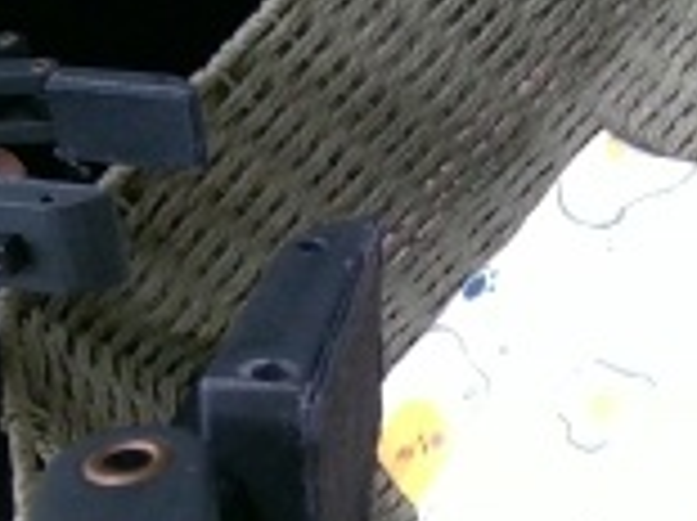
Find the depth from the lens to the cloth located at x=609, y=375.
about 0.287 m

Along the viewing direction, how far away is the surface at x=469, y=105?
about 0.375 m

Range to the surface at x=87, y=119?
about 0.254 m

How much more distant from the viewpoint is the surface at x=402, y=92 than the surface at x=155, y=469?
about 0.295 m

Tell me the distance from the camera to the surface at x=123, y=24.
about 0.958 m

